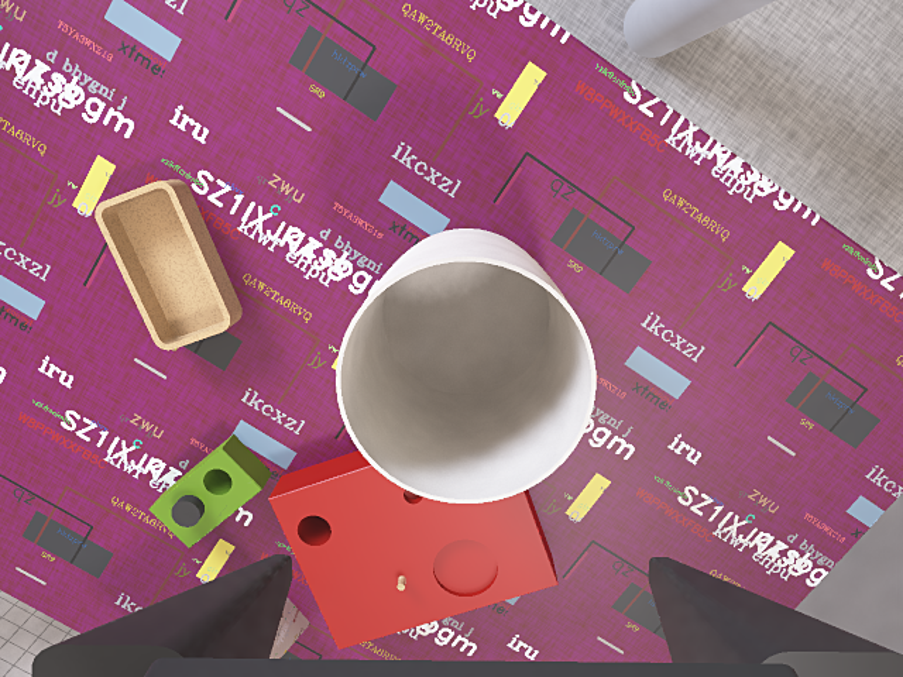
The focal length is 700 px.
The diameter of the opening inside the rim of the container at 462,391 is 111 millimeters.
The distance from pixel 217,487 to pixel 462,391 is 175 millimeters.
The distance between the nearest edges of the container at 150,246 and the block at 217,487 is 70 millimeters.
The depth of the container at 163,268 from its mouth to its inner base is 20 millimeters.
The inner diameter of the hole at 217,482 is 19 millimeters.
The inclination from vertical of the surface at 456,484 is 0 degrees.
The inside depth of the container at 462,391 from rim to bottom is 137 millimeters.
